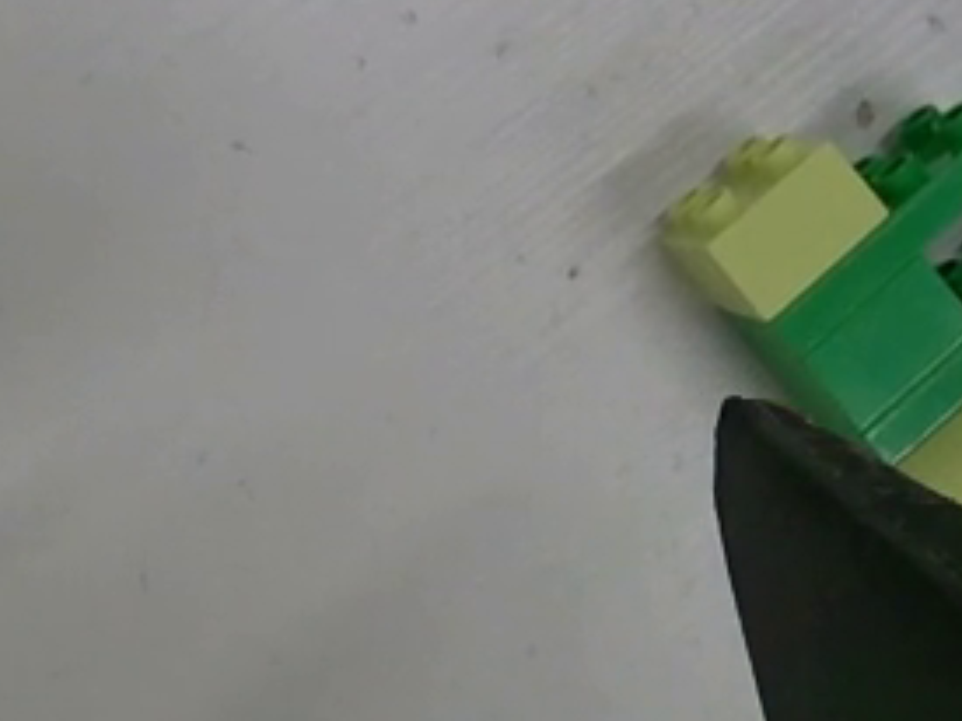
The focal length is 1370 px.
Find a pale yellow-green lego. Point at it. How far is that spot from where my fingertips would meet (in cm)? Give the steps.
Where the fingertips would meet: pixel (320, 428), depth ≈ 14.9 cm
Pale yellow-green lego: pixel (788, 204), depth ≈ 25.8 cm
Ahead = object depth - fingertip depth = 25.8 - 14.9 = 10.9 cm
Right of the fingertips ≈ 8.4 cm
Down from the fingertips ≈ -3.0 cm
Straight-line distance = √(ahead² + right² + down²) = √(10.9² + 8.4² + (-3.0)²) = 14.1 cm
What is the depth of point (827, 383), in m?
0.26
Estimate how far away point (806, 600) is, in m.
0.12
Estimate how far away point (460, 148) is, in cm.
28.3
